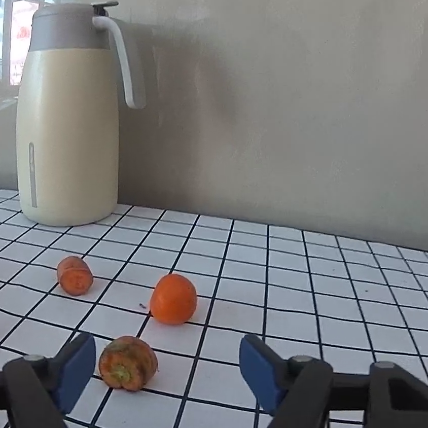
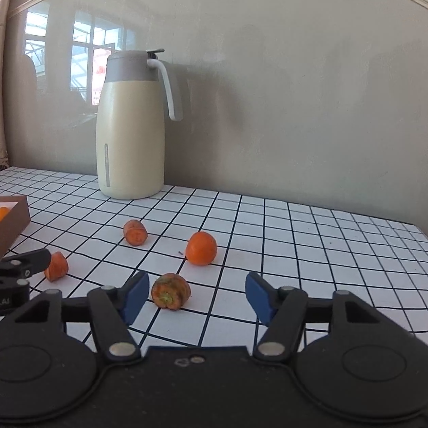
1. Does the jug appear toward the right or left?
Left.
